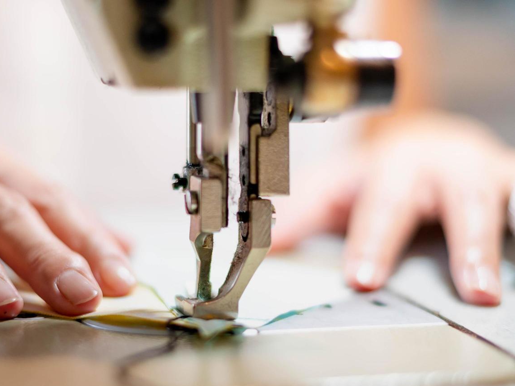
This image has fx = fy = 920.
Camera distance of the presser foot at (237, 269)? Roughly is fine.
=> about 228 mm
How far does the point at (154, 330) lie from the point of view of this shot? Roughly is fine.
=> about 224 mm
Please tell me the depth of the point at (259, 109) as seen from the camera. Roughly is fine.
=> about 222 mm
From where this photo was taken, how far away is the point at (336, 59)? Roughly is fine.
=> about 210 mm
Find the real distance, not the image one, between the presser foot at (237, 269) and the point at (174, 6). Roughly is fine.
=> about 67 mm
Are the camera and the point at (174, 6) more than 320 mm apart? Reply YES or NO.
=> NO
Say how far the point at (259, 109) is from the point at (154, 330). Roughly is fine.
=> about 60 mm
